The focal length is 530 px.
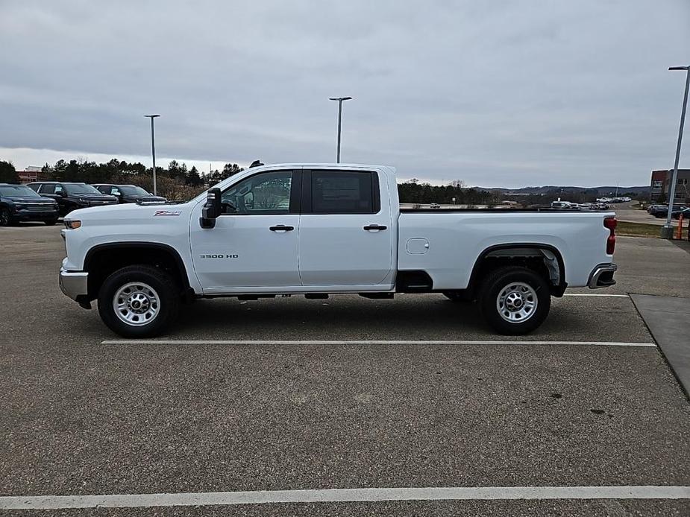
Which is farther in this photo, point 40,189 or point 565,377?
point 40,189

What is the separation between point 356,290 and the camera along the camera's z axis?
19.7ft

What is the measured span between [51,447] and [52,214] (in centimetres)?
2046

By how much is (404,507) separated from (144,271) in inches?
157

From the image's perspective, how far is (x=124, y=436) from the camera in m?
3.64

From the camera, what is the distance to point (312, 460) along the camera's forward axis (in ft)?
11.0

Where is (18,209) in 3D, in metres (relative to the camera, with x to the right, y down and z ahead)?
(-12.55, -1.88, 20.34)

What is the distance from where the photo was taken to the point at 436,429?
12.4 ft

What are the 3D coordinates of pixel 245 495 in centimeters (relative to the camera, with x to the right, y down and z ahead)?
(-56, 134, 298)

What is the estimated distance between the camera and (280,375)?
4.82 m

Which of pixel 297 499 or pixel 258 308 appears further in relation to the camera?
pixel 258 308

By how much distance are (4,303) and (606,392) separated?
7.69 meters

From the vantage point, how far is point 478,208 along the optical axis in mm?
6531

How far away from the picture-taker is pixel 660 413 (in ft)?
13.5

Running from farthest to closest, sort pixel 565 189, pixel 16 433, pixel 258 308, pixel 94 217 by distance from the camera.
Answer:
pixel 565 189, pixel 258 308, pixel 94 217, pixel 16 433

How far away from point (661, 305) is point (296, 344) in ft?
18.8

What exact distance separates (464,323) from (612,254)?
6.18 feet

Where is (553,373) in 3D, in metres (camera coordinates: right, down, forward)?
(1.94, 1.08, 4.95)

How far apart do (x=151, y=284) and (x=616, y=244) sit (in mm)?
16561

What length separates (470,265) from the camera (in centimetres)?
597

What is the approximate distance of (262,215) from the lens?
18.9ft

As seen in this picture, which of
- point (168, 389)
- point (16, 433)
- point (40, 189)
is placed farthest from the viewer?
point (40, 189)
